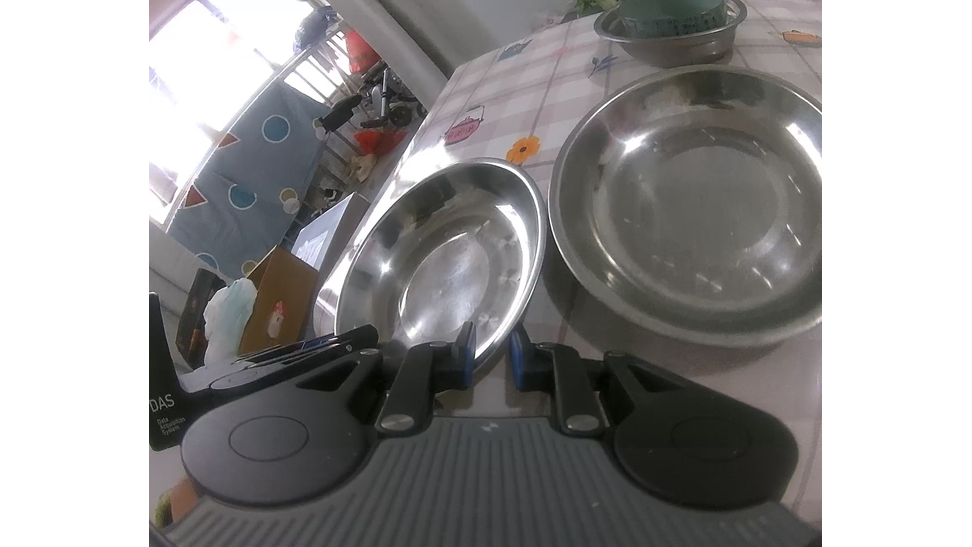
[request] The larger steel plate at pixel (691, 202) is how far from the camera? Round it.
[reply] about 6 inches
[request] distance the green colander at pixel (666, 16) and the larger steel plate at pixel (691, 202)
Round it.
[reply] about 7 inches
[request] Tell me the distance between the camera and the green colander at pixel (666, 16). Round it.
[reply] about 7 inches
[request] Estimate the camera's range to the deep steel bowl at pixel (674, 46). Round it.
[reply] about 7 inches
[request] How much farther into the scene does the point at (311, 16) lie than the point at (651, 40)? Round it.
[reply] about 51 inches
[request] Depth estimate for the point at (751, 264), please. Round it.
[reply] about 5 inches
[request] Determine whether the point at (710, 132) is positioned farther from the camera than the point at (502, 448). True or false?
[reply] true
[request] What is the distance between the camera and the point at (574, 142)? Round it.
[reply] about 8 inches
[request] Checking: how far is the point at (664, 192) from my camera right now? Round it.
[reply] about 7 inches
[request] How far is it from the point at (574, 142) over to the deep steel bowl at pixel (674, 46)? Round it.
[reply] about 6 inches
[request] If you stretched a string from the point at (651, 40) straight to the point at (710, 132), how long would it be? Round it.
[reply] about 4 inches
